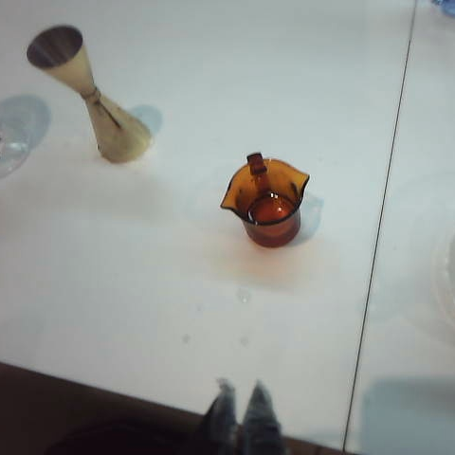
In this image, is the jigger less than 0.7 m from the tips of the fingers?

Yes

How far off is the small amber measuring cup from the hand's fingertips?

0.294 m

